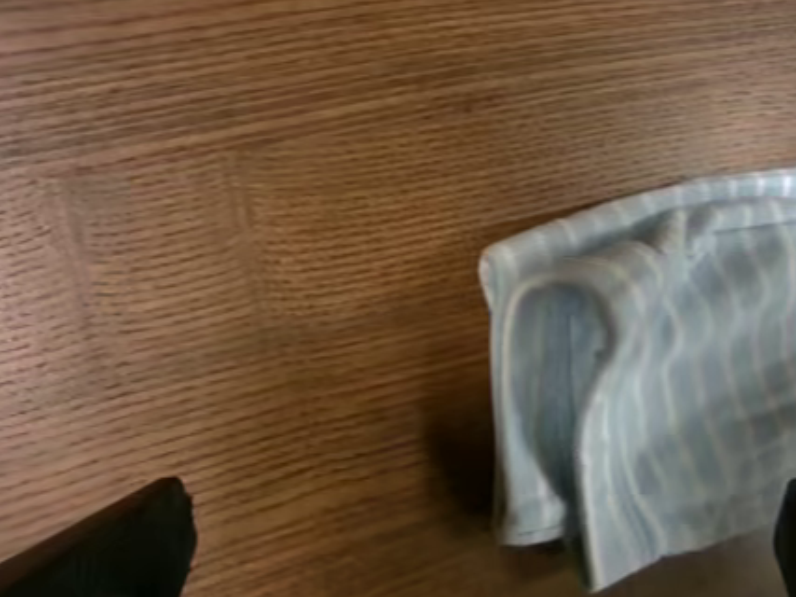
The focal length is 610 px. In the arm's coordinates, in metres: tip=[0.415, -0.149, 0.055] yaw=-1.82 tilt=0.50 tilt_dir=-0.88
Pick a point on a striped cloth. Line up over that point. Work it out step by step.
Striped cloth: at (759, 323)
Going straight down, the gripper lands at: (408, 407)
Error right in the image ~ 0.112 m
Error up in the image ~ 0.020 m
Image right, in the arm's axes = (cos(yaw), sin(yaw)) = (cos(-1.82), sin(-1.82)) = (-0.247, -0.969)
Image up, in the arm's axes = (-sin(yaw), cos(yaw)) = (0.969, -0.247)
Move = error right * image right + error up * image up = 0.112 * (-0.247, -0.969) + 0.020 * (0.969, -0.247) = (-0.008, -0.113) m
Goal = tip + move = (0.415, -0.149) + (-0.008, -0.113) = (0.407, -0.262) m
Length of the move = sqrt((-0.008)**2 + (-0.113)**2) = 0.113 m
Lined up before moving (within 0.02 m)? 0.113 >= 0.02, so no
